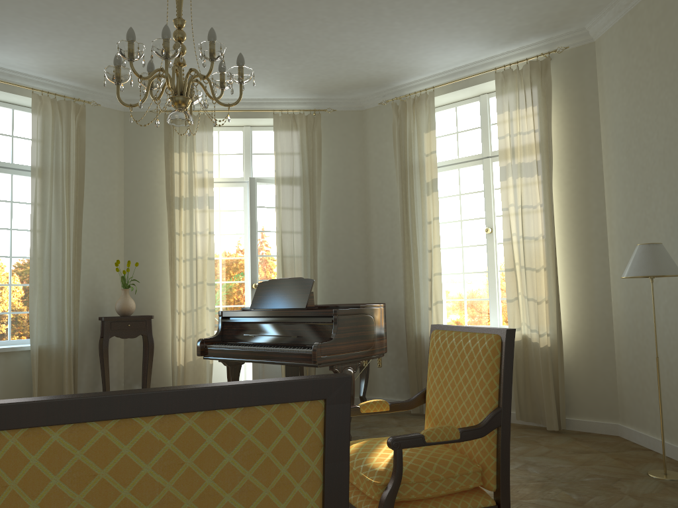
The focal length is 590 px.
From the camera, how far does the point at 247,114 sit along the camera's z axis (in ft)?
22.8

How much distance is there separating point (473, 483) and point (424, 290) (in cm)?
376

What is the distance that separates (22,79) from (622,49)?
18.6 ft

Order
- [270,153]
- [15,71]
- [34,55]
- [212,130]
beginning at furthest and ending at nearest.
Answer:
[270,153]
[212,130]
[15,71]
[34,55]

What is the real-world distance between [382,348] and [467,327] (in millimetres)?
2359

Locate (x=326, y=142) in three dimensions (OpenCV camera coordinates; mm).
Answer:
(-154, -1327, 6986)

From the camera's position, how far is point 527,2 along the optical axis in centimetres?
479

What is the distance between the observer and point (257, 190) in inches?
273

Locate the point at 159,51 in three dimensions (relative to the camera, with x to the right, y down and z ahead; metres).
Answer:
(-0.80, -0.91, 2.64)

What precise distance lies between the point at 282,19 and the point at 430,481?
3.99 m

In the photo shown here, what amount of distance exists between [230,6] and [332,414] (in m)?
4.36

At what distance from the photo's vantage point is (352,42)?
5418 millimetres

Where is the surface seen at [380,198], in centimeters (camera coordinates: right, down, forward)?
(48, -65, 682)

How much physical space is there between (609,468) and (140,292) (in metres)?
5.01

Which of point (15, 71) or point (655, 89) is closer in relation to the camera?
point (655, 89)

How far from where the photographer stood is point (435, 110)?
22.1 feet

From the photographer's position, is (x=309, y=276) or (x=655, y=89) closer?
(x=655, y=89)

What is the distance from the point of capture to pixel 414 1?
471 cm

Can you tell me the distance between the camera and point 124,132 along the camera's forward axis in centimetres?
683

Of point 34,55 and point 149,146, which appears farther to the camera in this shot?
point 149,146

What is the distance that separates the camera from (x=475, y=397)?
2543mm

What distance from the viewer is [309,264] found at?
6.72m

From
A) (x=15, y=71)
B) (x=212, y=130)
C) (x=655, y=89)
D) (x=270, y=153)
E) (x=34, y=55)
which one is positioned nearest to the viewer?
(x=655, y=89)
